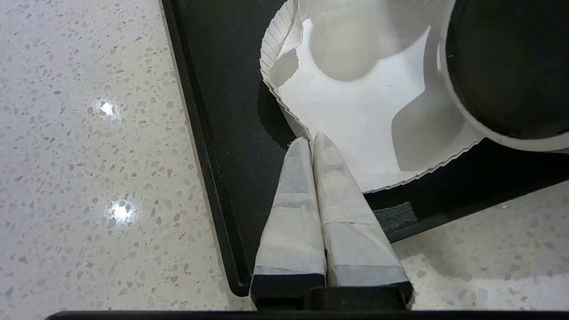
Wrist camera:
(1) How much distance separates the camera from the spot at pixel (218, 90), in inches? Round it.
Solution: 5
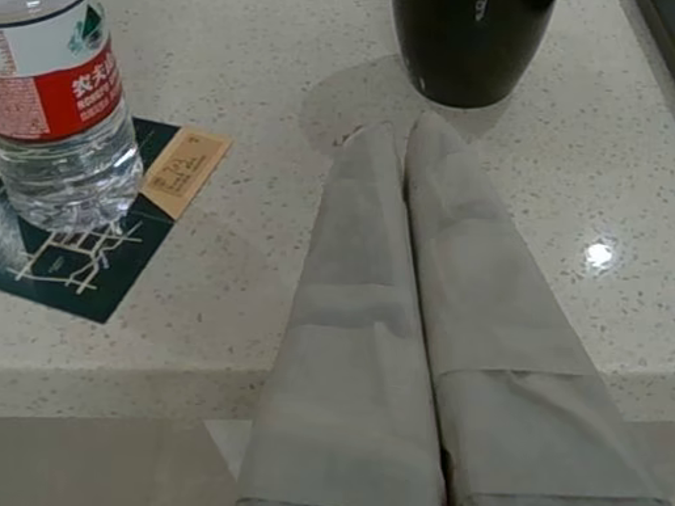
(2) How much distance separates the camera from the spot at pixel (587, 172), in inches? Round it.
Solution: 17
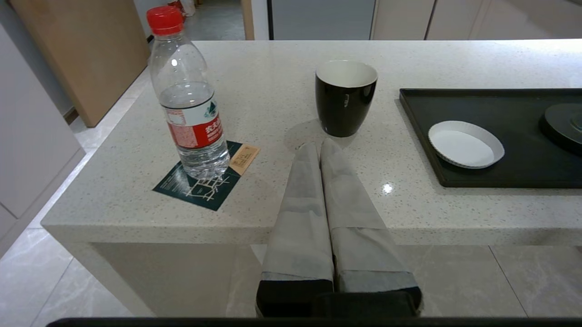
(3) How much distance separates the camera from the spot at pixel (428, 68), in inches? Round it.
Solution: 26
